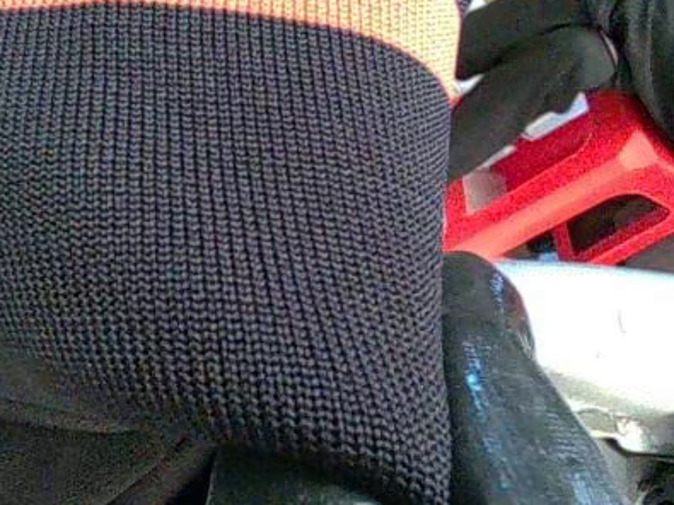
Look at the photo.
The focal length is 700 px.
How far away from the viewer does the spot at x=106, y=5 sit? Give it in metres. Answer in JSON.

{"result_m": 0.069}

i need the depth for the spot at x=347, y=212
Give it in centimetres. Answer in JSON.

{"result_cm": 6.3}

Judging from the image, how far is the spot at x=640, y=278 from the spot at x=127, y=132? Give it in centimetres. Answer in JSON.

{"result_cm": 32.0}

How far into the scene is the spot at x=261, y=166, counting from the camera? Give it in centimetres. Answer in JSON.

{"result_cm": 6.3}

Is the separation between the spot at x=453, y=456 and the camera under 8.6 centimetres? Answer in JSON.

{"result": true}

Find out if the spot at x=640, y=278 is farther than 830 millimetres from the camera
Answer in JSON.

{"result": false}

